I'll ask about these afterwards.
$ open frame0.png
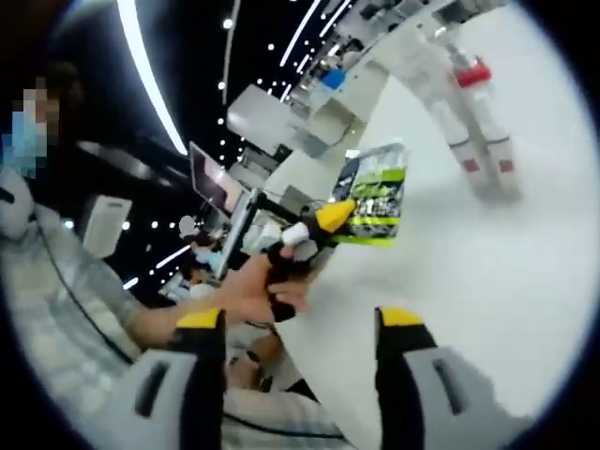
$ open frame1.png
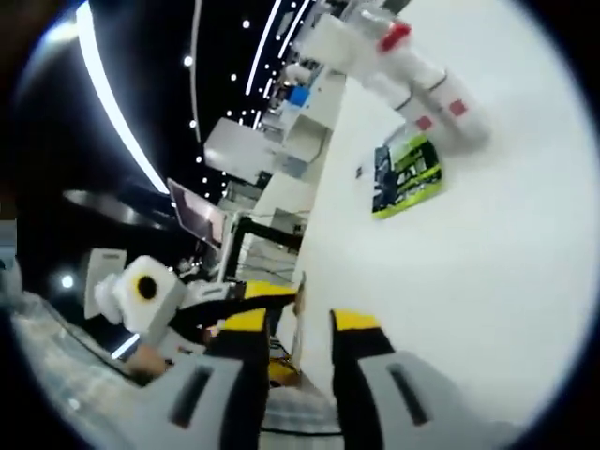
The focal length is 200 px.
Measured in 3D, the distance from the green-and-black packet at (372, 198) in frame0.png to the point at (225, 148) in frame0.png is 227.7 inches.
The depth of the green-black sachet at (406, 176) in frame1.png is 8.5 inches.
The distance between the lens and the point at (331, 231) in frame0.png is 8.7 inches.
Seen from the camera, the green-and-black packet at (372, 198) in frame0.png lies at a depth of 8.1 inches.
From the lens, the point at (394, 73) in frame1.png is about 4.6 inches away.
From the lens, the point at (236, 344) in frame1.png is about 2.7 inches away.
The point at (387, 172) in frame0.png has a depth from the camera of 8.1 inches.
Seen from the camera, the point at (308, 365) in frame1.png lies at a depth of 10.2 inches.
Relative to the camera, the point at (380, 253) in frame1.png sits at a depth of 8.9 inches.
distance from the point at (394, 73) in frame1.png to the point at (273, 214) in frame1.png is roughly 65.4 inches
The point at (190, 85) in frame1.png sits 89.4 inches from the camera.
